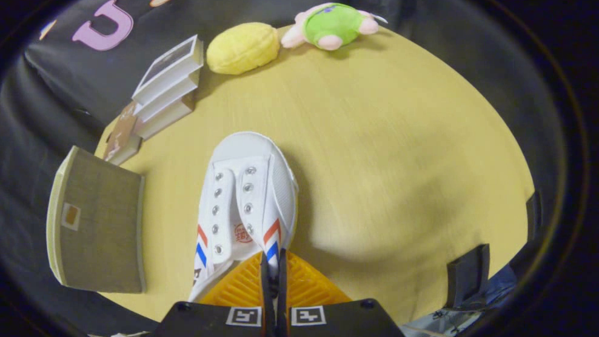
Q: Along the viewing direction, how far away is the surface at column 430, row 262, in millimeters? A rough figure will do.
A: 158
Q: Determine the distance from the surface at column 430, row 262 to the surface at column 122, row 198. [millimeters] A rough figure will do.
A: 474
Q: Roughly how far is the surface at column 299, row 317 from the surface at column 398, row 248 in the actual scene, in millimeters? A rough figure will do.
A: 159
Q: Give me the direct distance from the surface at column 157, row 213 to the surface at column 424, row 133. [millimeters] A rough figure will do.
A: 439
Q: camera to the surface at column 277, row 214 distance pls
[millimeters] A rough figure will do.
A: 142
